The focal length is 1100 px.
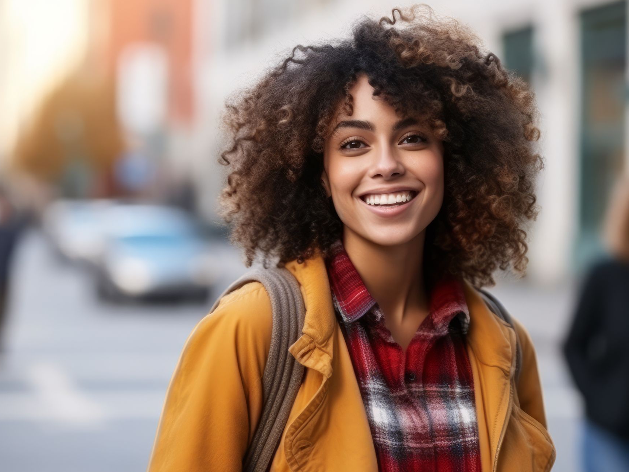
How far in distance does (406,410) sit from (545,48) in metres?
19.7

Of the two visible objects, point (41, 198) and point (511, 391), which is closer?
point (511, 391)

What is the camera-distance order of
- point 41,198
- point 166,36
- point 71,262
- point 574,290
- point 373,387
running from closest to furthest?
1. point 373,387
2. point 574,290
3. point 71,262
4. point 41,198
5. point 166,36

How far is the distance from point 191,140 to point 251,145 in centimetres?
5722

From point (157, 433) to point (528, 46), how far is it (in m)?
21.2

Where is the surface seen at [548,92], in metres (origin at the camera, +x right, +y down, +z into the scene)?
(4.48, -2.74, 21.02)

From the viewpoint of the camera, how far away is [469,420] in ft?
7.61

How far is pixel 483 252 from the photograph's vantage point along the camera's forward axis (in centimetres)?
269

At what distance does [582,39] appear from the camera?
20.3 m

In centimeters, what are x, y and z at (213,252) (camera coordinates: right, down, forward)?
(-196, 33, 2145)

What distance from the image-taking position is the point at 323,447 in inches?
83.9

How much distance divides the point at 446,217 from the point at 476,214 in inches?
2.9

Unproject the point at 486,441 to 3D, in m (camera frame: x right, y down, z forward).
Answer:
(0.36, 0.43, 2.30)

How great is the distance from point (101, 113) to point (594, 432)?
6621 centimetres

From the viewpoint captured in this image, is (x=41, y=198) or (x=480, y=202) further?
(x=41, y=198)

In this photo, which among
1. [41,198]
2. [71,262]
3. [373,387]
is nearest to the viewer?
[373,387]

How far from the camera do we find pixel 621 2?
1875 cm

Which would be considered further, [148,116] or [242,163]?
[148,116]

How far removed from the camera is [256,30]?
143 ft

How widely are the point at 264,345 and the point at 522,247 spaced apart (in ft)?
2.85

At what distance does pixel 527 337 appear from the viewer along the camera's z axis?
2678 mm

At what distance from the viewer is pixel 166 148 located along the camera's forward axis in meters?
71.7

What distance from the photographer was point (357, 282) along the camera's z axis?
2371mm
